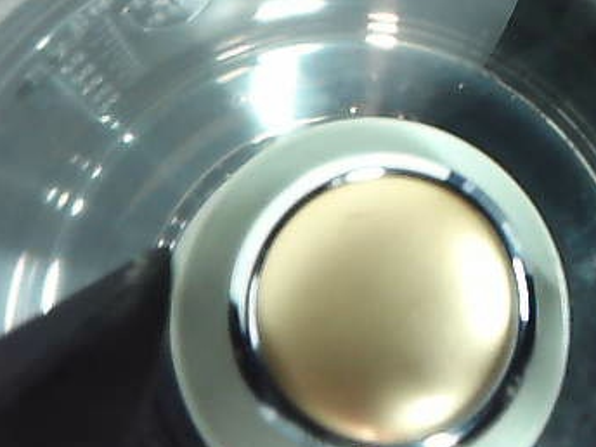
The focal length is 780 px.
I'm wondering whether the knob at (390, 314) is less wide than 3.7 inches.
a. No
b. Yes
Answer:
b.
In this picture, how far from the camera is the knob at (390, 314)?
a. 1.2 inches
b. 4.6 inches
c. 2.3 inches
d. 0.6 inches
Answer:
b.
